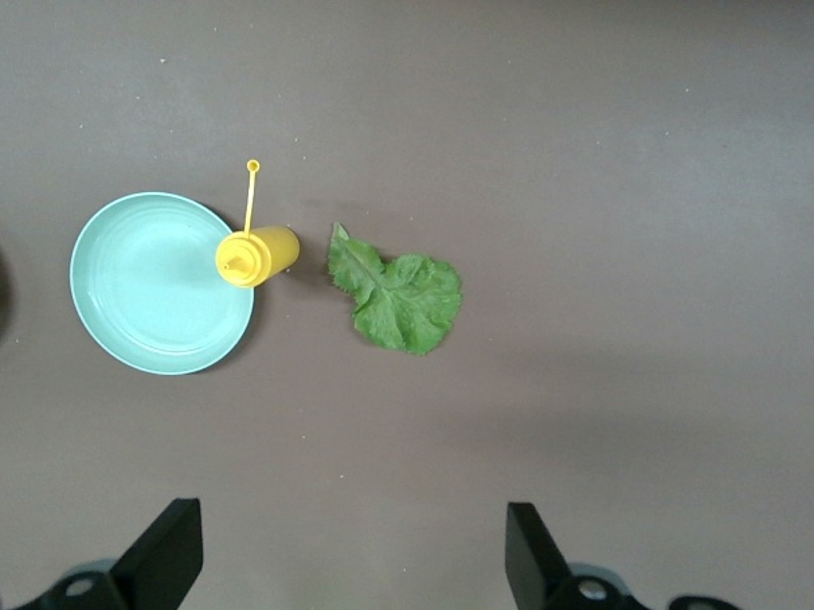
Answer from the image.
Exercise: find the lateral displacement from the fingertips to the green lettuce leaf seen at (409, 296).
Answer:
About 1.3 inches to the right, I think.
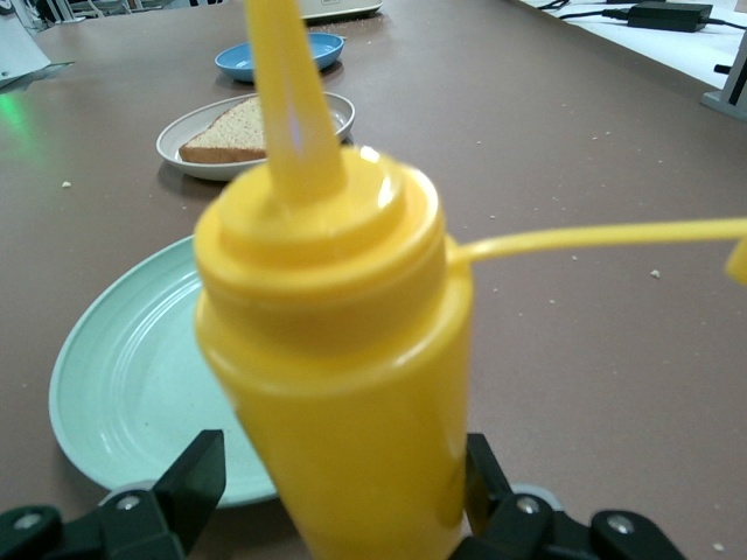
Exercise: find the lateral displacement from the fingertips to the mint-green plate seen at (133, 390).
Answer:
About 4.4 inches to the left, I think.
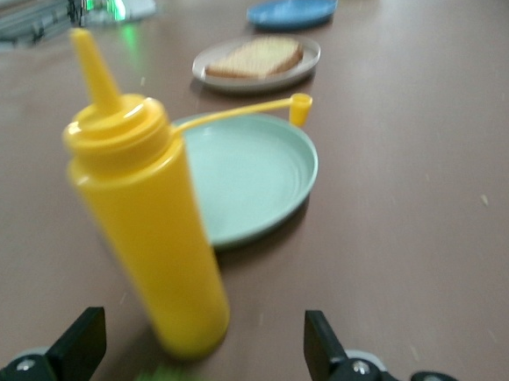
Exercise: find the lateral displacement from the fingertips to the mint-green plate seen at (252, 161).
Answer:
About 1.4 inches to the right, I think.
